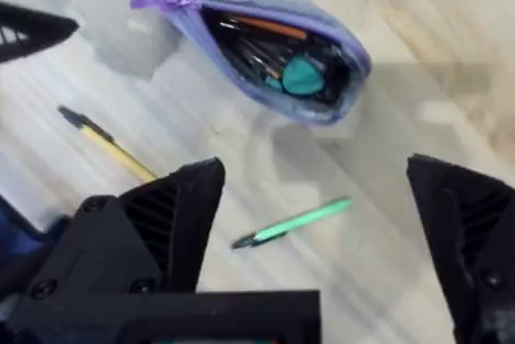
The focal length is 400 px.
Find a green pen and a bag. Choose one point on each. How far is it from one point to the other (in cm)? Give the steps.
Green pen: pixel (291, 221), depth ≈ 45.0 cm
Bag: pixel (259, 40), depth ≈ 39.1 cm
Offset in the image plane ≈ 18.9 cm
Depth offset = 45.0 − 39.1 = 5.9 cm
Total distance = √(offset in the image plane² + depth offset²) = √(18.9² + 5.9²) = 19.8 cm
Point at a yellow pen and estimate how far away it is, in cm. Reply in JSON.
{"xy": [109, 145], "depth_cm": 44.0}
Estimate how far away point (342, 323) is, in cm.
47.6
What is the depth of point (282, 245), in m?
0.461
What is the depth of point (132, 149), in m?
0.447
